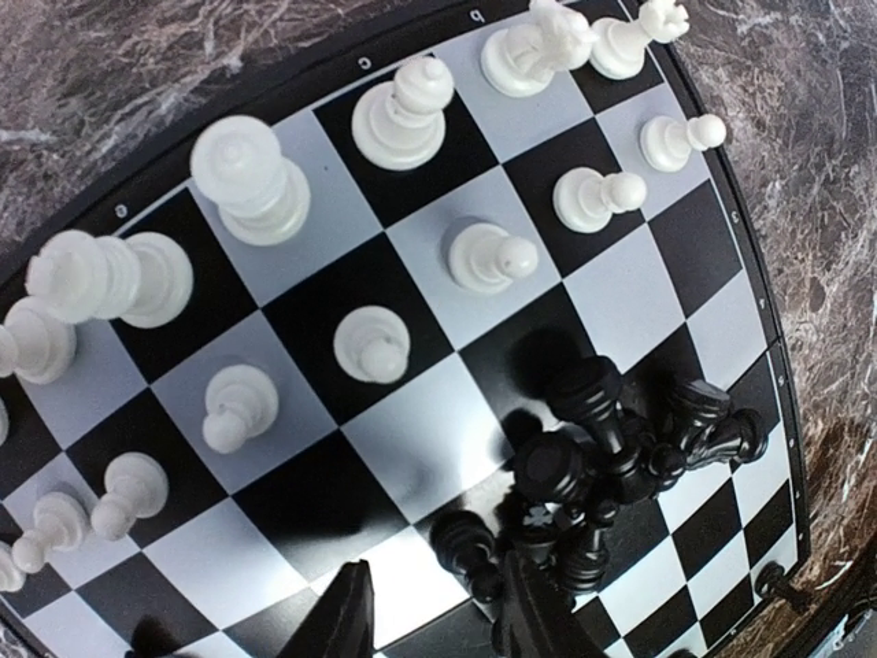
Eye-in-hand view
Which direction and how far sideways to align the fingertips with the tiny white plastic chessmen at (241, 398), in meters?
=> left 0.038 m
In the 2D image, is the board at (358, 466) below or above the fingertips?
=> above
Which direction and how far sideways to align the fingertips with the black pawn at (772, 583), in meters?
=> right 0.151 m
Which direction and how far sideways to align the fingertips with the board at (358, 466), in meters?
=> left 0.018 m
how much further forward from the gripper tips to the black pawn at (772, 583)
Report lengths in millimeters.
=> 29 mm
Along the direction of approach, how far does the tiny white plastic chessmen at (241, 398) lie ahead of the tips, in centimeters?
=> 1.1 cm
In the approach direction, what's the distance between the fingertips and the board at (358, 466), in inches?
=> 0.8 in
